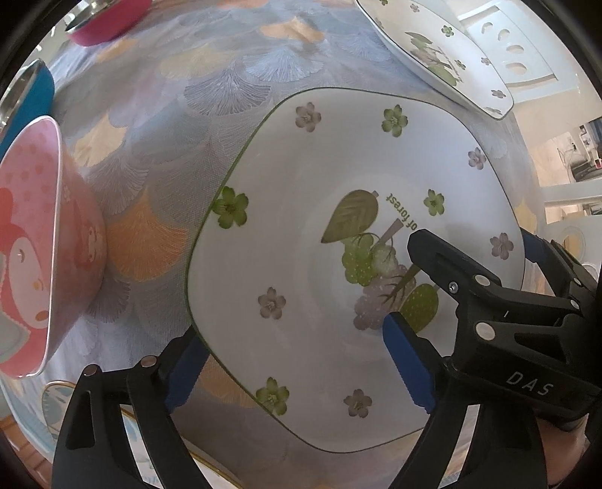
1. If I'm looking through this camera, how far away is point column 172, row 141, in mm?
92 millimeters.
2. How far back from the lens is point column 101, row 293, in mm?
78 millimeters.
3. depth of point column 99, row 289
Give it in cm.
7.8 centimeters.
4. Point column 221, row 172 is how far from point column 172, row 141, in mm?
34 millimeters.
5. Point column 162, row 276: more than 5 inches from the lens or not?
No.
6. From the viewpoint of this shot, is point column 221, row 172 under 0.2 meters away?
Yes.
